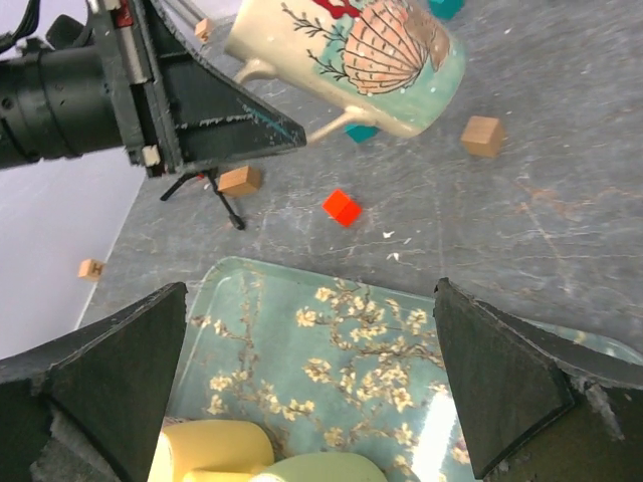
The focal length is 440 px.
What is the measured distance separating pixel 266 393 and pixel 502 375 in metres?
0.360

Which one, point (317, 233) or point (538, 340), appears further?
point (317, 233)

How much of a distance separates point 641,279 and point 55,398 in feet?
1.119

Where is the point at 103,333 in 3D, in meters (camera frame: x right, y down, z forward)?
(-0.049, 0.021, 0.096)

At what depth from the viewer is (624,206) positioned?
12.38 inches

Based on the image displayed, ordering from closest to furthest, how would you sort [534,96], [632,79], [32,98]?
[32,98] → [632,79] → [534,96]

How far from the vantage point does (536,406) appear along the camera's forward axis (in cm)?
8.3

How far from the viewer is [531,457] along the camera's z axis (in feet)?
0.278

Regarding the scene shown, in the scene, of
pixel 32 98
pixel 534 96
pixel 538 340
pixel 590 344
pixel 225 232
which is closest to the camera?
pixel 538 340

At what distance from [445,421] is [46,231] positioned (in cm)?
67.2

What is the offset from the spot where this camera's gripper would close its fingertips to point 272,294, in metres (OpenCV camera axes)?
(-0.049, 0.041, 0.318)

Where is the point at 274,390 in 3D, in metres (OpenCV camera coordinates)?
(-0.045, 0.144, 0.419)

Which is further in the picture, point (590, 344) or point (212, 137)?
point (590, 344)

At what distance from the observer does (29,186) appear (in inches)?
26.28

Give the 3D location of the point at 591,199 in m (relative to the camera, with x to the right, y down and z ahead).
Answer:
(0.203, -0.031, 0.329)

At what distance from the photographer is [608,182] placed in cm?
32.7

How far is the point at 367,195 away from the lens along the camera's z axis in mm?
451

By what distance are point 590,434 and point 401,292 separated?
305mm

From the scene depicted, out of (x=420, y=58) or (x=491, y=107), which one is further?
(x=491, y=107)

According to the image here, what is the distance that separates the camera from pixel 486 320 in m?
0.106

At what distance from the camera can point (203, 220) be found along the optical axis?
1.963 ft

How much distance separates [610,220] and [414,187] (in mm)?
164

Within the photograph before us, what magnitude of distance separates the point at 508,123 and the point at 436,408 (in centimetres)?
25.4

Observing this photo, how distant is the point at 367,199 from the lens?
0.450 m

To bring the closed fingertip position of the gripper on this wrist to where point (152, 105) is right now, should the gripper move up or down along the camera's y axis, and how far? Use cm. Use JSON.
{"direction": "up", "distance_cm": 8.8}

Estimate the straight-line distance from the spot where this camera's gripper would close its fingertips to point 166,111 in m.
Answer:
0.141

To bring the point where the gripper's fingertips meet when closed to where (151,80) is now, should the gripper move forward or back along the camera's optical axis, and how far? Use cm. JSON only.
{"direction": "forward", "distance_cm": 8.0}
